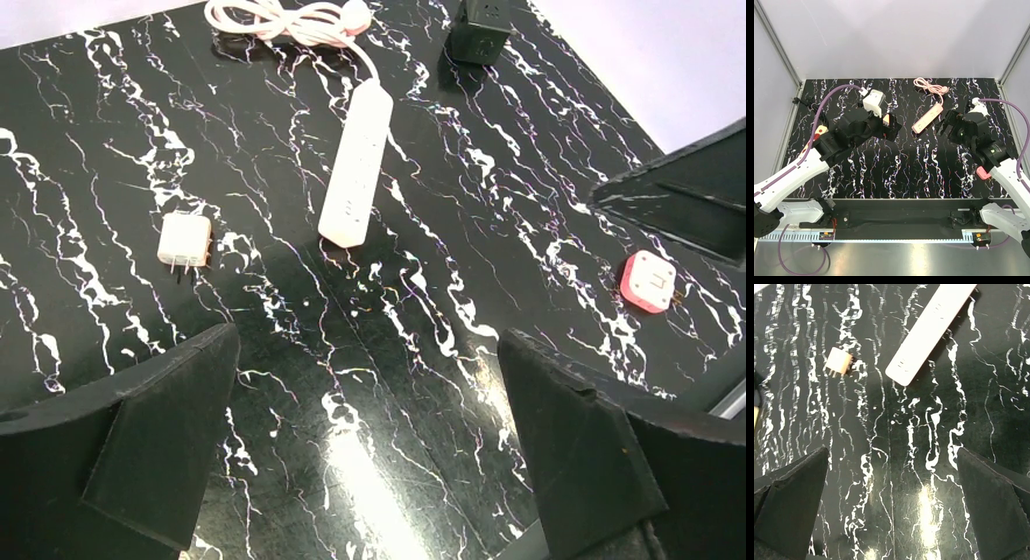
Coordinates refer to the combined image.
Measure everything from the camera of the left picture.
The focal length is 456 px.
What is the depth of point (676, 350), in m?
0.52
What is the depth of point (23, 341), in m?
0.39
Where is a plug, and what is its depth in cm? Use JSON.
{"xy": [184, 242], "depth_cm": 42.3}
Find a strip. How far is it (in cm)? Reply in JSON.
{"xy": [355, 164], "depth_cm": 48.7}
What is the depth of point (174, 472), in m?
0.10
